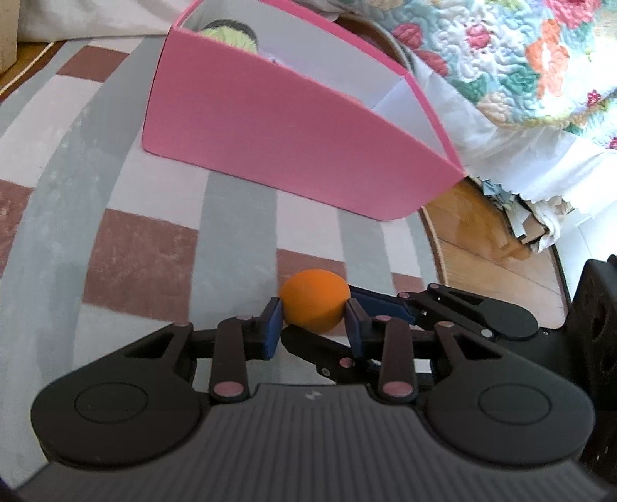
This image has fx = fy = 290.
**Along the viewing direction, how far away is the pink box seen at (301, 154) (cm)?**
Roughly 21.7 centimeters.

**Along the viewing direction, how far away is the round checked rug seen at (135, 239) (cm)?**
Roughly 16.3 centimeters.

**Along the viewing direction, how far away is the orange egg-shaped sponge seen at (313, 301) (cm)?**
Roughly 14.3 centimeters.

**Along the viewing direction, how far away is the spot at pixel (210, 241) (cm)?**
Roughly 19.5 centimeters.

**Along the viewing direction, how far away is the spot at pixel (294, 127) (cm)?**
Roughly 19.3 centimeters.

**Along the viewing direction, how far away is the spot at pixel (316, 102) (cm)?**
Roughly 17.5 centimeters.

